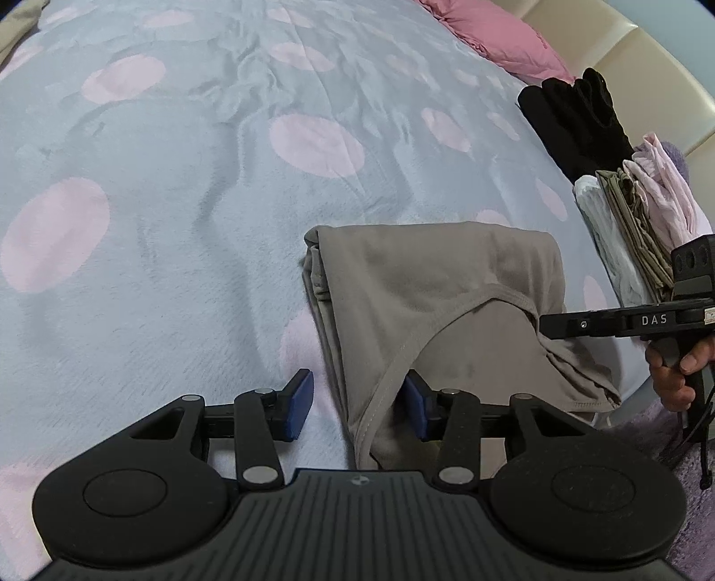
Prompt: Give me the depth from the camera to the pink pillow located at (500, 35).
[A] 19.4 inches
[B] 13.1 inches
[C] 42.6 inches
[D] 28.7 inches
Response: D

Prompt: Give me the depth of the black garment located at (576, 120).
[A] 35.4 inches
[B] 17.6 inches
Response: B

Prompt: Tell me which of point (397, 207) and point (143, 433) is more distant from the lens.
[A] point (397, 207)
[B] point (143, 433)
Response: A

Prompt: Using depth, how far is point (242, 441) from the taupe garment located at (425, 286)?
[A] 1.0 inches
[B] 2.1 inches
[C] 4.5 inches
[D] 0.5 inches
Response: C

